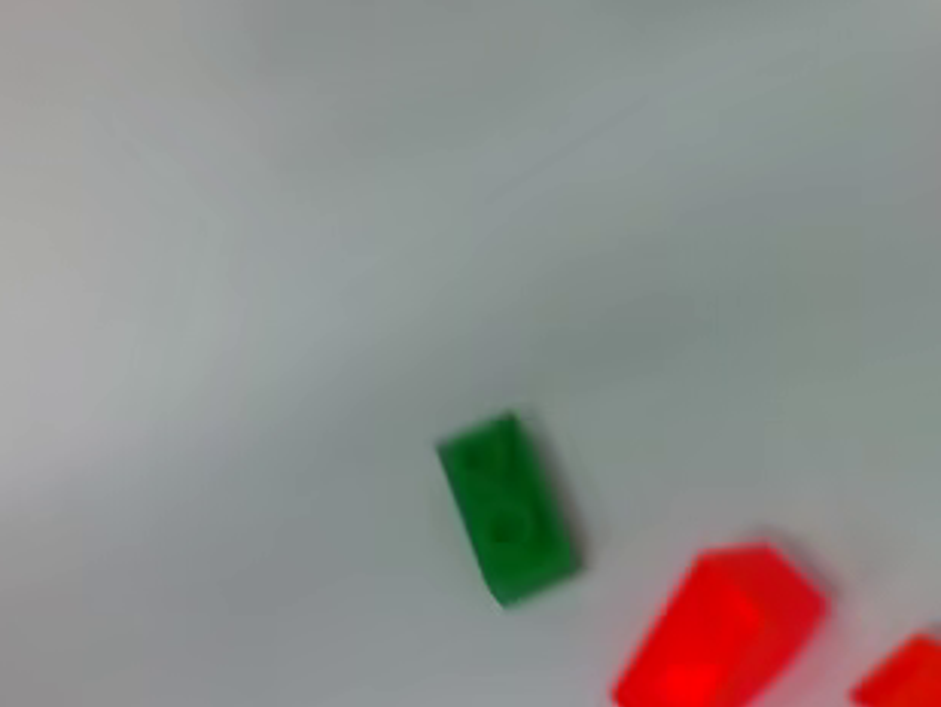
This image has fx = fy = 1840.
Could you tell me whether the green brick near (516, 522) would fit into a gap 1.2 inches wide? yes
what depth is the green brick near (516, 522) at 32.0 centimetres
